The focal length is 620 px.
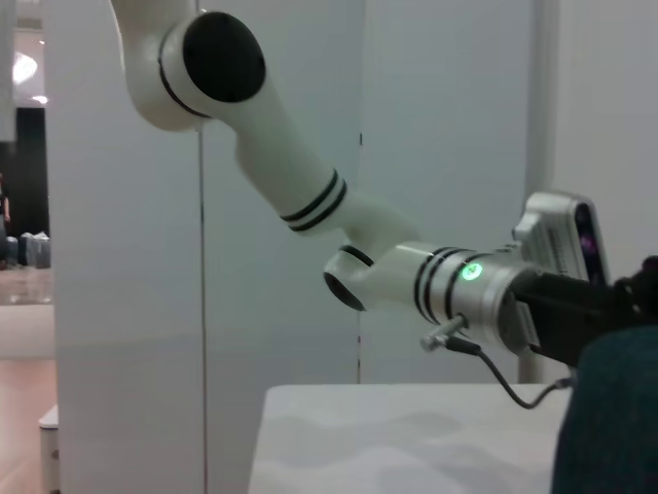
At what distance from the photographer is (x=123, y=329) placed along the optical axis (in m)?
1.573

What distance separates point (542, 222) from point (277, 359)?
4.079ft

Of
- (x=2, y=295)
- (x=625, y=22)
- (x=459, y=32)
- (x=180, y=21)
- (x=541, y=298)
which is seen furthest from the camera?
(x=2, y=295)

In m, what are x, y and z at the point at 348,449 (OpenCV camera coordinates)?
(0.011, 0.185, 0.578)

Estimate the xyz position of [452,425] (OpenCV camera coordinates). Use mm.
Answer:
(120, 181, 643)

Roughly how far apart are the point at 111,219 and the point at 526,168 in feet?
3.268

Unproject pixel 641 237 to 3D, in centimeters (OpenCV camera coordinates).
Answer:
(47.0, -1.8, 96.9)

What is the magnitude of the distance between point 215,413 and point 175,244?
0.444 m

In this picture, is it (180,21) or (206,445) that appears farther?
(206,445)

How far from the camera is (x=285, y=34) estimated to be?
147.1 centimetres

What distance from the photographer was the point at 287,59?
1478 millimetres

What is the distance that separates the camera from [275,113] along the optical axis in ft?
1.505

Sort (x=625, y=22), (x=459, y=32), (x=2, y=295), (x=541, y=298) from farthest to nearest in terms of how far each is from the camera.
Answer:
(x=2, y=295)
(x=459, y=32)
(x=625, y=22)
(x=541, y=298)

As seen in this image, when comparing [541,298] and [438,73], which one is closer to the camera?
[541,298]

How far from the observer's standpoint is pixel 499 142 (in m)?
1.391

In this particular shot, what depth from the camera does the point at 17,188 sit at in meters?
3.227

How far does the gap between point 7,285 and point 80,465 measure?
242.9 cm

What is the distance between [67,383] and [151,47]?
4.422 ft

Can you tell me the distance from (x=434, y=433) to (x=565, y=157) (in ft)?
2.672

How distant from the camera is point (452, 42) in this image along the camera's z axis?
1380 mm

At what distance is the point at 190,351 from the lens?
1582 millimetres

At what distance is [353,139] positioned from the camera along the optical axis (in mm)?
1488

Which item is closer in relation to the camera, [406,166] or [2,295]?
[406,166]
